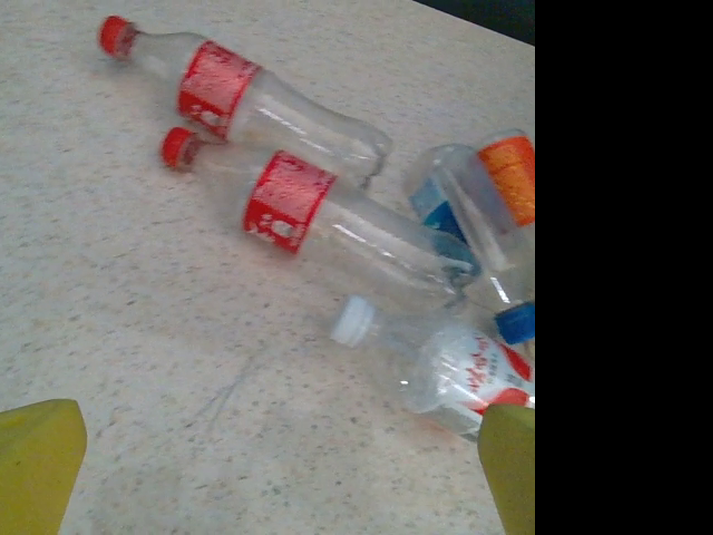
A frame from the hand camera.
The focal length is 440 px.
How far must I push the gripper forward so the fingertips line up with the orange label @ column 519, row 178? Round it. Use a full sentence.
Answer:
Depth-wise, along the approach, the orange label @ column 519, row 178 lies in front of the fingers by 28 cm.
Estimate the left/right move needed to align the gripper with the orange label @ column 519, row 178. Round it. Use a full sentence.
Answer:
The lateral offset of the orange label @ column 519, row 178 from the gripper fingertips is 19 cm to the right.
